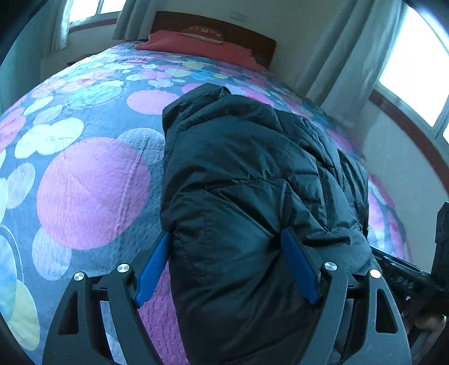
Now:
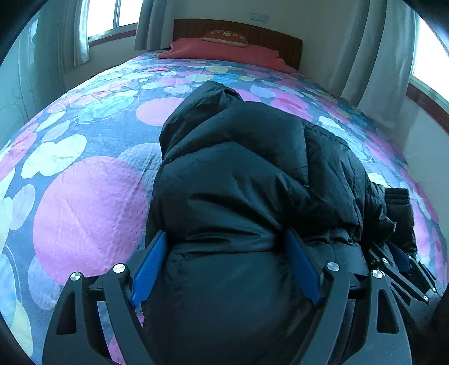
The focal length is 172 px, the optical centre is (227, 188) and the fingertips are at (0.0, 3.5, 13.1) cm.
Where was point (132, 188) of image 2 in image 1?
[135, 163]
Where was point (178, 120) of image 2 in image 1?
[186, 103]
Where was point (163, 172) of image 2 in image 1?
[175, 145]
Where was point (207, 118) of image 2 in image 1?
[211, 102]
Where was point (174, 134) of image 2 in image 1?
[181, 113]
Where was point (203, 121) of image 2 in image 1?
[207, 104]
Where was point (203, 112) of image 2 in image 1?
[207, 99]
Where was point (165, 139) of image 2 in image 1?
[170, 117]
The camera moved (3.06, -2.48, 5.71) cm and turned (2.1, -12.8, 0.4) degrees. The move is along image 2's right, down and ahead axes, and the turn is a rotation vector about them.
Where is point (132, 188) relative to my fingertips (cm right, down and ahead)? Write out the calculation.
Same point in image 1: (135, 163)
Lens distortion: significant, but it mostly cancels in the depth
Corrected for the turn = (135, 163) rotated by (-2.1, 12.8, -0.4) degrees = (180, 172)
Disparity in x = 180 - 132 = 48 px
Pixels from centre = 180 - 227 = -47 px
Depth = (focal length * move right - pixels from centre * move ahead) / disparity = (172 * 3.06 - (-47) * 5.71) / 48 = (526.32 - (-268.37)) / 48 = 794.69 / 48 = 16.6 cm
Right of the camera: about -10.2 cm
Down from the camera: about 0.0 cm
From the fingertips = (right, down, depth) - fingertips = (-10.2, 0.0, 16.6) - (0.0, 3.5, 13.1) = (-10.2, -3.5, 3.5) cm
Between the fingers? no
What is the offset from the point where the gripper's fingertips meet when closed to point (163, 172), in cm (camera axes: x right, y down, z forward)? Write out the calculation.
Same point in image 1: (175, 145)
Lens distortion: small
Corrected for the turn = (175, 145) rotated by (-2.1, 12.8, -0.4) degrees = (215, 153)
Disparity in x = 215 - 163 = 52 px
Pixels from centre = 215 - 227 = -12 px
Depth = (focal length * move right - pixels from centre * move ahead) / disparity = (172 * 3.06 - (-12) * 5.71) / 52 = (526.32 - (-68.52)) / 52 = 594.84 / 52 = 11.4 cm
Right of the camera: about -4.4 cm
Down from the camera: about -1.1 cm
From the fingertips = (right, down, depth) - fingertips = (-4.4, -1.1, 11.4) - (0.0, 3.5, 13.1) = (-4.4, -4.6, -1.7) cm
Between the fingers? no
